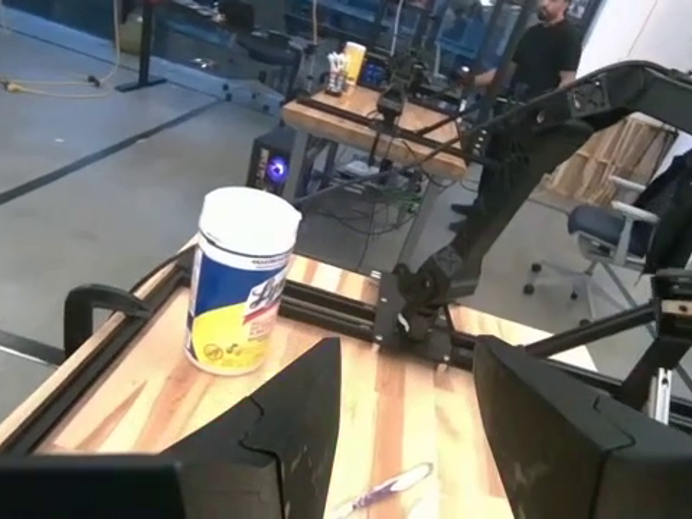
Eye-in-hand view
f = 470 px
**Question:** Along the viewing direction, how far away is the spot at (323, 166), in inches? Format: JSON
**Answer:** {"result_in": 121.8}

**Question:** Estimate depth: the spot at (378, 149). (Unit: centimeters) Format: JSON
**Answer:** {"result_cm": 181.2}

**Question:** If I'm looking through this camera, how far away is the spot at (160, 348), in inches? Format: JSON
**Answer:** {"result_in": 23.6}

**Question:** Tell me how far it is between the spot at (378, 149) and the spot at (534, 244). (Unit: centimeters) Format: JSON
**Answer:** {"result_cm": 231.3}

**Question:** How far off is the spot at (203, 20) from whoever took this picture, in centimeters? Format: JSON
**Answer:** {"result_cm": 388.1}

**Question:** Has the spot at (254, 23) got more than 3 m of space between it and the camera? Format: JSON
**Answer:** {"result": true}

